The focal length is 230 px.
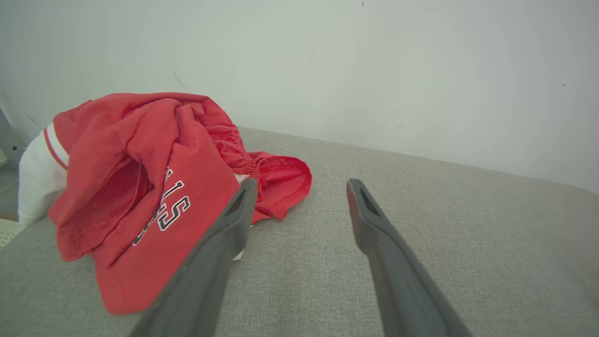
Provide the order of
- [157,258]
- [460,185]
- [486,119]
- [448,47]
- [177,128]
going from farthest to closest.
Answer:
[486,119], [448,47], [460,185], [177,128], [157,258]

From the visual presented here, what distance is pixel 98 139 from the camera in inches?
6.15

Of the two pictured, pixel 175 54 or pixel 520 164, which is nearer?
pixel 175 54

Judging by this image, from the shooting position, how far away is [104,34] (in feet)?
1.595

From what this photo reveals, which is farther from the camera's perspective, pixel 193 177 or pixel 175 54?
pixel 175 54

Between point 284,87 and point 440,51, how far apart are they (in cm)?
35.4

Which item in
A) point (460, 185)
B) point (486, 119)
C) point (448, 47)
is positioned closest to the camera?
point (460, 185)

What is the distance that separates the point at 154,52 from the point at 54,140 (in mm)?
388

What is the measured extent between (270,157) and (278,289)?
0.135m

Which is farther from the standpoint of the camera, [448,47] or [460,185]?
[448,47]

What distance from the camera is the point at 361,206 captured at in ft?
0.278

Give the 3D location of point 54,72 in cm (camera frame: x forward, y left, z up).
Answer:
(53.1, 59.5, 21.9)

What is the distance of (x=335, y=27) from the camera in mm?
474

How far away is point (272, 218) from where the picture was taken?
0.790 ft

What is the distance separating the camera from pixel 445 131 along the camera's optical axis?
59.1 centimetres

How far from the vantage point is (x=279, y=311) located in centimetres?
17.5

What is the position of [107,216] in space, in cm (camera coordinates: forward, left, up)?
(17.3, 14.6, -4.2)

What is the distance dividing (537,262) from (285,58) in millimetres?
528

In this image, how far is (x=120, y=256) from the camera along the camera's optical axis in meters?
0.159

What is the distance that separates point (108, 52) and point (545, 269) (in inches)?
33.22

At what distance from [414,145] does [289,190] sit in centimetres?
48.8

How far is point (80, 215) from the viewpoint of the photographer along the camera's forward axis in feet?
0.513

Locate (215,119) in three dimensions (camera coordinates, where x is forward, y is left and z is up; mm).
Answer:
(273, 98, 50)
